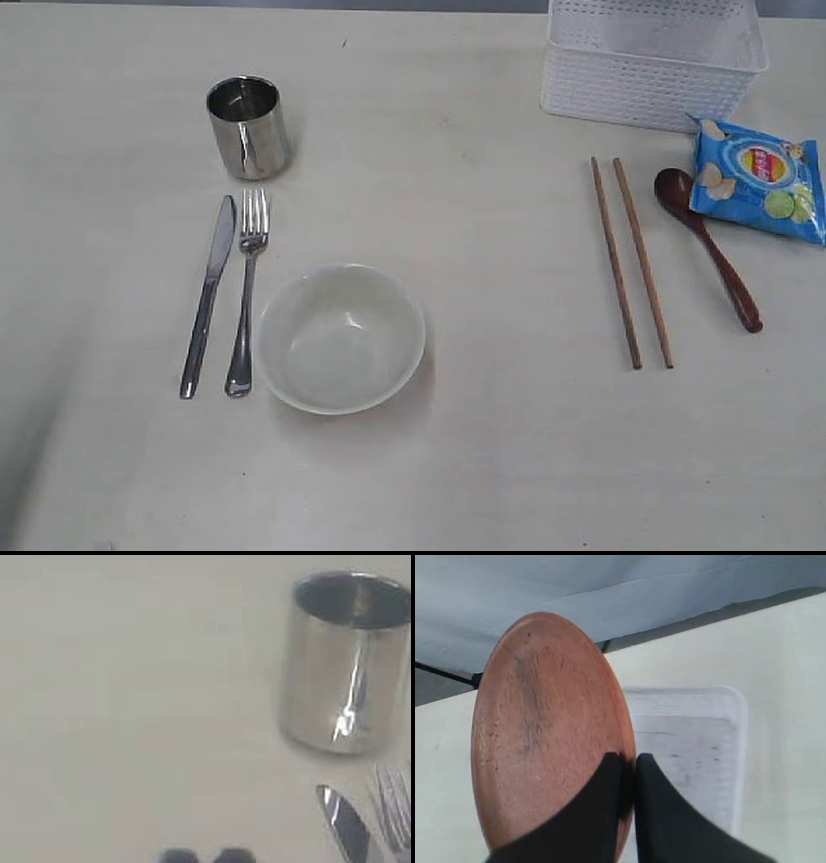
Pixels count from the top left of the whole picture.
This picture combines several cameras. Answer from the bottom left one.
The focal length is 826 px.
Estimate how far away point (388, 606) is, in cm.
44.5
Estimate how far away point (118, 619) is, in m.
0.572
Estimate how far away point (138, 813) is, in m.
0.403
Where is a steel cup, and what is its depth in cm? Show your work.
Location: (351, 663)
Edges: (336, 755), (362, 574)
Size in the image = √((362 − 336)² + (755 − 574)²) = 183 px
True size ≈ 10.0 cm
Distance = focal length × true size ÷ size in the image = 826 × 10.0 ÷ 183 = 45.1 cm
